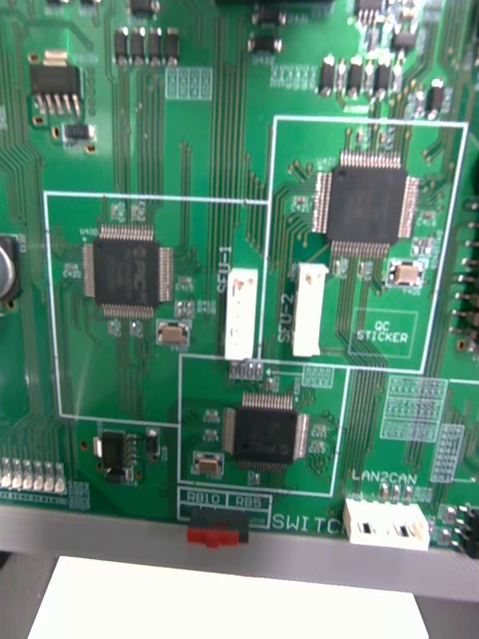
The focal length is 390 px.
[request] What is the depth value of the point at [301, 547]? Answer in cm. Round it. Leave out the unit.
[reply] 7
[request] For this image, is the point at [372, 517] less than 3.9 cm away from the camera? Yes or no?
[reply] no
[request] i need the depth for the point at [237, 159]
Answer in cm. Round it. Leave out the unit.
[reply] 5
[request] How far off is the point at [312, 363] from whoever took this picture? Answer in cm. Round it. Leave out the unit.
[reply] 6
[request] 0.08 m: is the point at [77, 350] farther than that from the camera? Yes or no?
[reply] no
